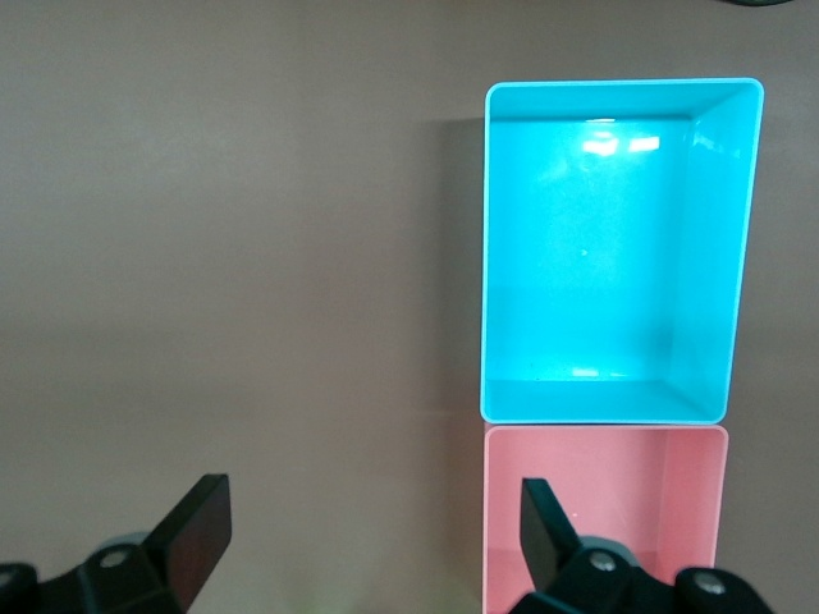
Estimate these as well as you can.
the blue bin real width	0.25 meters
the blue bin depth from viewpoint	0.54 meters
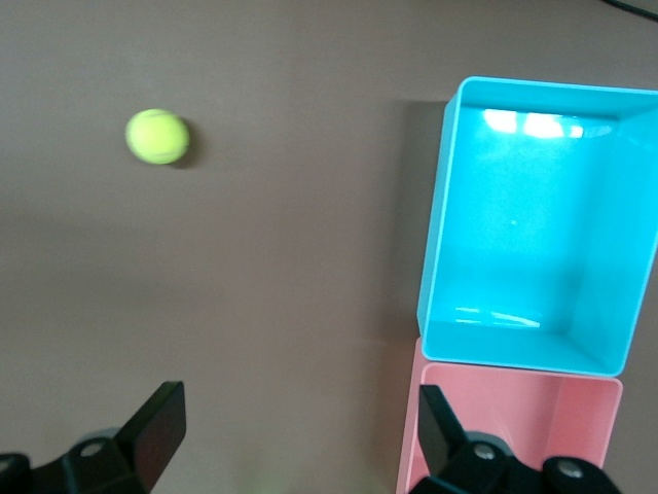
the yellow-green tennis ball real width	0.08 meters
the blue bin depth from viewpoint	0.55 meters
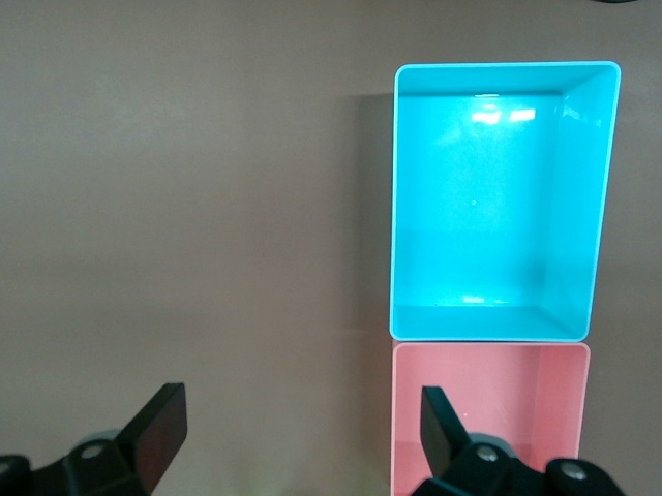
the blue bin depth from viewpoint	0.54 meters
